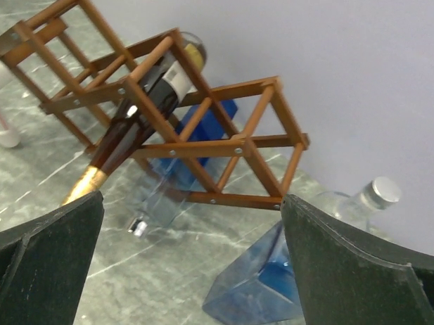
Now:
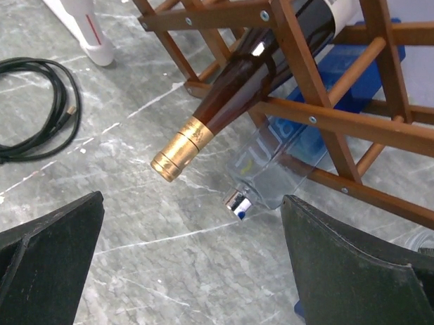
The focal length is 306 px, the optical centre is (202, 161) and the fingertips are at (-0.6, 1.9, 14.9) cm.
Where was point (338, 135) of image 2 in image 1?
[192, 160]
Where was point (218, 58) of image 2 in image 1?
[104, 124]
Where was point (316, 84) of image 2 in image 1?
[167, 128]
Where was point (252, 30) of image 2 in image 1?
[123, 102]
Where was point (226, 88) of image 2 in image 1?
[111, 143]
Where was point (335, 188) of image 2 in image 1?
[206, 202]
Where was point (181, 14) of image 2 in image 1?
[70, 98]
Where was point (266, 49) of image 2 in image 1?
[134, 113]
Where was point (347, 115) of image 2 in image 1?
[192, 144]
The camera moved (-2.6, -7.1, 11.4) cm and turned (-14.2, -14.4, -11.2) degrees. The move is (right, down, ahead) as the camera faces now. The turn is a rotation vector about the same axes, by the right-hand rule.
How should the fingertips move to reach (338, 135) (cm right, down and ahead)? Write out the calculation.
In image 1: (192, 160)
Lens distortion: small
Without the rotation = (192, 160) rotated by (14.2, 14.4, 11.2) degrees = (279, 87)
Shift in x = 279 - 338 = -59 px
Pixels from centre = 279 - 202 = 77 px
Depth = (focal length × move right - pixels from centre × move ahead) / shift = (306 × (-2.6) - 77 × 11.4) / (-59) = (-795.6 - 877.8) / (-59) = -1673.4 / (-59) = 28.4 cm
Right of the camera ≈ 12.7 cm
Down from the camera ≈ -2.5 cm
Offset = (right, down, depth) - fingertips = (12.7, -2.5, 28.4) - (-0.6, 1.9, 14.9) = (13.3, -4.4, 13.5) cm
Between the fingers? no
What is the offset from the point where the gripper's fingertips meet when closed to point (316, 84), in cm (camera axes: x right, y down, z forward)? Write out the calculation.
In image 1: (167, 128)
Lens distortion: small
Without the rotation = (167, 128) rotated by (14.2, 14.4, 11.2) degrees = (260, 48)
Shift in x = 260 - 316 = -56 px
Pixels from centre = 260 - 202 = 58 px
Depth = (focal length × move right - pixels from centre × move ahead) / shift = (306 × (-2.6) - 58 × 11.4) / (-56) = (-795.6 - 661.2) / (-56) = -1456.8 / (-56) = 26.0 cm
Right of the camera ≈ 9.8 cm
Down from the camera ≈ -6.7 cm
Offset = (right, down, depth) - fingertips = (9.8, -6.7, 26.0) - (-0.6, 1.9, 14.9) = (10.4, -8.6, 11.1) cm
Between the fingers? no
